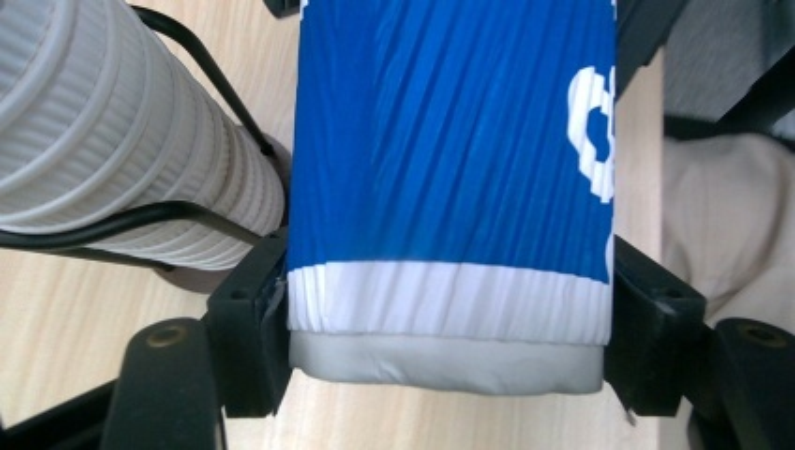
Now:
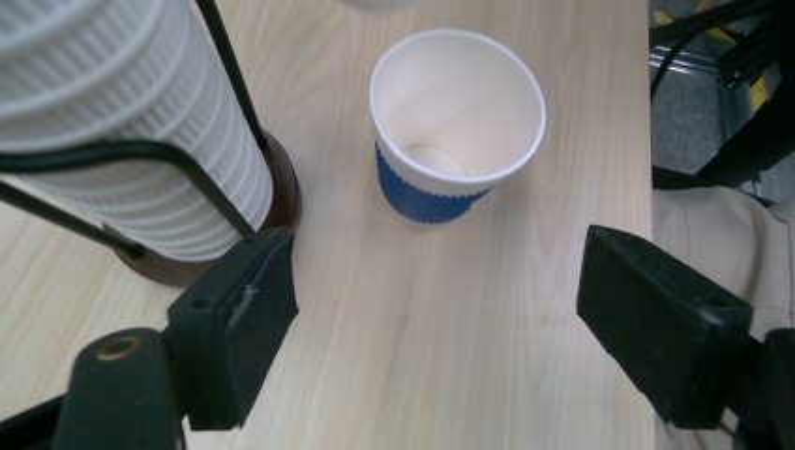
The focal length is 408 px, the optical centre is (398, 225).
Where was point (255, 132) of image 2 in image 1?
[261, 142]
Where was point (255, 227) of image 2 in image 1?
[271, 235]
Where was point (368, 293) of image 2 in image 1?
hidden
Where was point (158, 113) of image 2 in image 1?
[165, 177]
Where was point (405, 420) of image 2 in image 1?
[423, 398]
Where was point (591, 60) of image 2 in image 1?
hidden
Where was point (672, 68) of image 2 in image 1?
out of view
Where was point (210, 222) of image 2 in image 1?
[227, 243]
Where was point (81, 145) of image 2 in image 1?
[104, 218]
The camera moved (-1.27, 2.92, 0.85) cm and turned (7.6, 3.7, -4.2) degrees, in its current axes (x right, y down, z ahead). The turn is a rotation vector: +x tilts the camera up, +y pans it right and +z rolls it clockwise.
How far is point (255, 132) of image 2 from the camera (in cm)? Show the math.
Same point in image 1: (261, 142)
Lens distortion: small
Corrected for the turn = (261, 142) rotated by (-7.6, -3.7, 4.2) degrees = (239, 185)
Disparity in y = 185 - 132 = 53 px
Pixels from centre = 185 - 225 = -40 px
Depth = (focal length * move down - pixels from centre * move ahead) / disparity = (408 * 2.92 - (-40) * 0.85) / 53 = (1191.36 - (-34)) / 53 = 1225.36 / 53 = 23.1 cm
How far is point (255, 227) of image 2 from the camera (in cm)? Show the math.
Same point in image 1: (271, 235)
Lens distortion: small
Corrected for the turn = (271, 235) rotated by (-7.6, -3.7, 4.2) degrees = (237, 280)
Disparity in y = 280 - 227 = 53 px
Pixels from centre = 280 - 225 = 55 px
Depth = (focal length * move down - pixels from centre * move ahead) / disparity = (408 * 2.92 - 55 * 0.85) / 53 = (1191.36 - 46.75) / 53 = 1144.61 / 53 = 21.6 cm
